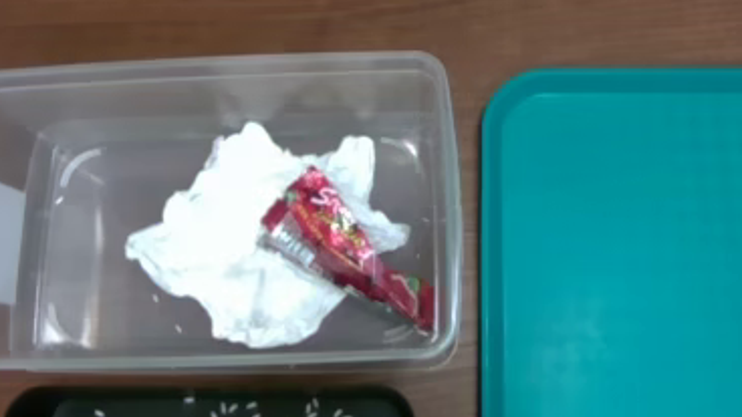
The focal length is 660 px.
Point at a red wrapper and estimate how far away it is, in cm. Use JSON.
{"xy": [317, 236], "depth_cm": 42.8}
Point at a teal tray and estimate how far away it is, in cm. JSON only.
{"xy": [666, 347], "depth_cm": 45.4}
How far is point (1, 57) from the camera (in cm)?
52.9
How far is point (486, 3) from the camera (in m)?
0.522
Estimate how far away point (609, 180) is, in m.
0.483
